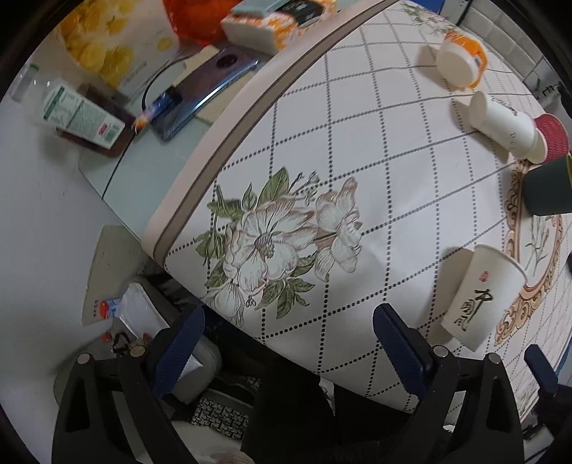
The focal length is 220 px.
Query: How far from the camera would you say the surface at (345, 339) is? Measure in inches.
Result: 7.6 inches.
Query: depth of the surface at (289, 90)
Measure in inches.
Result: 8.1 inches.
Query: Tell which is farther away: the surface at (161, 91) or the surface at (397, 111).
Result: The surface at (161, 91).
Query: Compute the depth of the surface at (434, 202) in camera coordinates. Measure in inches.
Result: 7.3 inches.
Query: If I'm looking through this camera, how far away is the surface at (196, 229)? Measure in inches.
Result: 8.4 inches.
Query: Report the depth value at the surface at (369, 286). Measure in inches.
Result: 7.6 inches.
